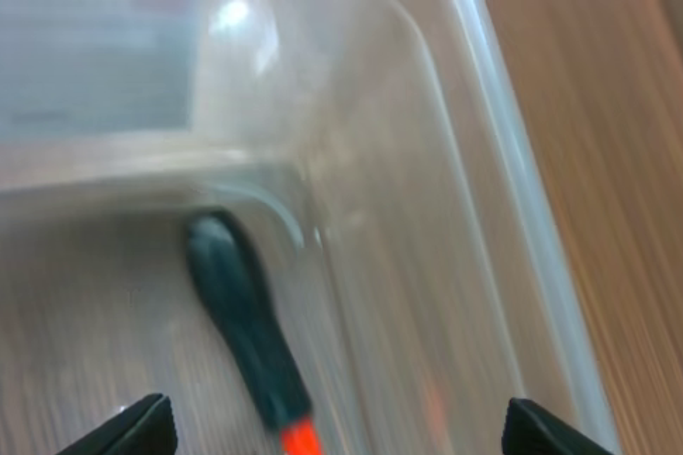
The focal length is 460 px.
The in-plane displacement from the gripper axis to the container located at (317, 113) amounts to 0.010 m left and 0.045 m up.
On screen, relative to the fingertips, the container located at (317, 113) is higher.
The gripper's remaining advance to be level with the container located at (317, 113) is 0.124 m.
